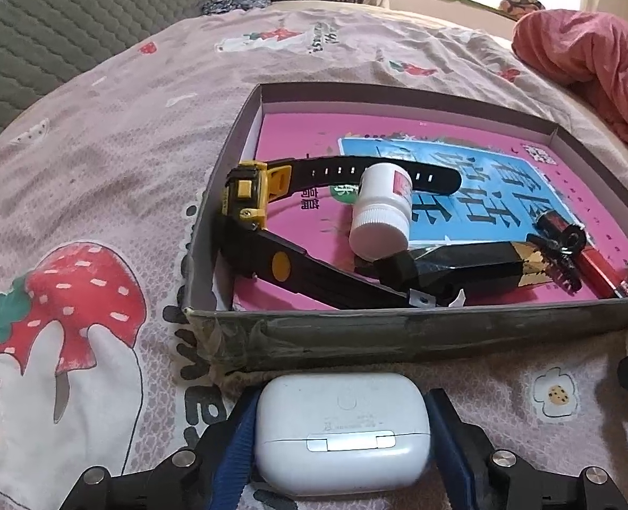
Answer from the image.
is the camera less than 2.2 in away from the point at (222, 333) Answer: Nope.
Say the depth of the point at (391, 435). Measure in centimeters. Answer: 8.5 cm.
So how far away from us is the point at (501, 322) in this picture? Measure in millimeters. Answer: 101 mm.
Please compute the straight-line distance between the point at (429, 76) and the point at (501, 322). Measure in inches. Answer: 15.8 in.
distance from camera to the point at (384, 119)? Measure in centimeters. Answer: 26.3 cm.
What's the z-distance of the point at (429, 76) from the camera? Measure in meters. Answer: 0.382 m.
